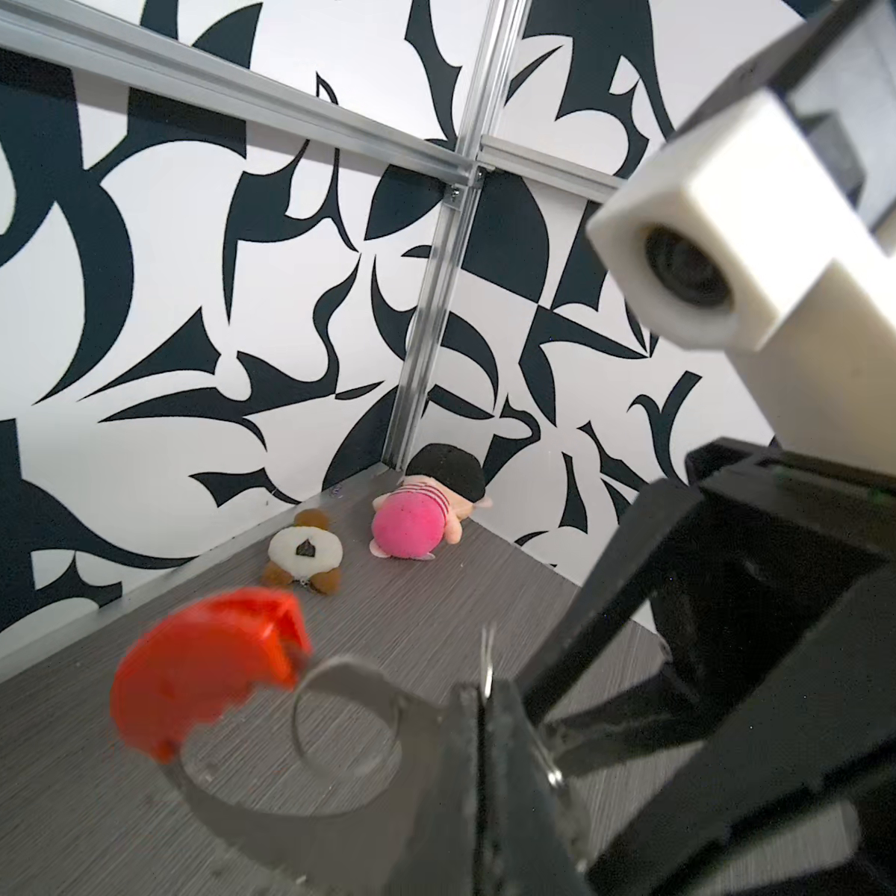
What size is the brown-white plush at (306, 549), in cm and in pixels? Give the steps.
True size ≈ 7.7 cm
Edges: (269, 544), (342, 555)
Apparent size = √((342 - 269)² + (555 - 544)²) = 74 px
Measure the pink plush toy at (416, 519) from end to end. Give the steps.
True size ≈ 17.1 cm
Edges: (383, 557), (473, 457)
Apparent size = √((473 - 383)² + (557 - 457)²) = 135 px
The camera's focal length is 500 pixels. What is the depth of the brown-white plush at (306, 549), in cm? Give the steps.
Depth = focal length × true size / apparent size = 500 × 7.7 / 74 = 52.0 cm
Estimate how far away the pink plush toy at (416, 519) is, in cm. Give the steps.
Depth = focal length × true size / apparent size = 500 × 17.1 / 135 = 63.3 cm
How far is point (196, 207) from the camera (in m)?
0.400
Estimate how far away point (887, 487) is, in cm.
9.7
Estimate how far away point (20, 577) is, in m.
0.394
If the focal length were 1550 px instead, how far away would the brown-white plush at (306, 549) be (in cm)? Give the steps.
Depth = focal length × true size / apparent size = 1550 × 7.7 / 74 = 161.3 cm
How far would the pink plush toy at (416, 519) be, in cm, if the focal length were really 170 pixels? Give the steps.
Depth = focal length × true size / apparent size = 170 × 17.1 / 135 = 21.5 cm
